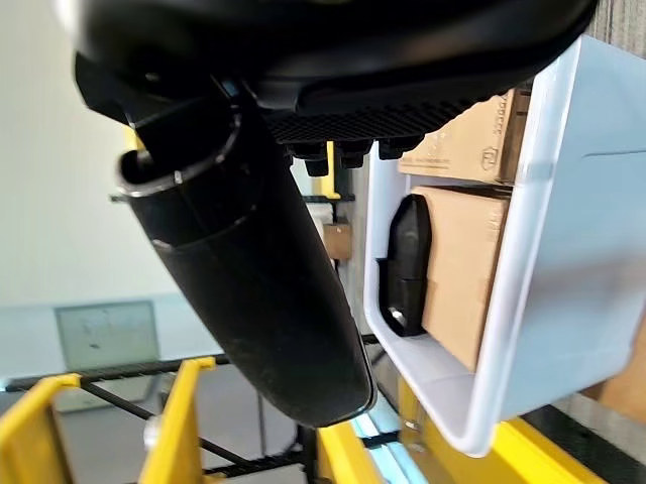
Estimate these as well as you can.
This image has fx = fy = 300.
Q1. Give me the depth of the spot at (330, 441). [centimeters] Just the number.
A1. 73.2

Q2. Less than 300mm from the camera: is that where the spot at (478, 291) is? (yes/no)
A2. no

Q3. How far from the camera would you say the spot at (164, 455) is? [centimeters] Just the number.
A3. 67.9

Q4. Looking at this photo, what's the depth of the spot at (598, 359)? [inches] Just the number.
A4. 16.9

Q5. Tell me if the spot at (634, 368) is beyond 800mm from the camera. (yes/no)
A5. no

